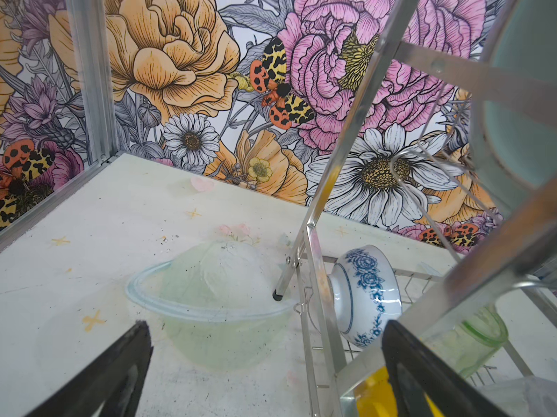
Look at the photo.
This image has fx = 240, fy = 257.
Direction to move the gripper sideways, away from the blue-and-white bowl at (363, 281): left.
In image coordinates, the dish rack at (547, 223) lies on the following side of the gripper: right.
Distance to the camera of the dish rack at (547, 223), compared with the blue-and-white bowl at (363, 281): closer.
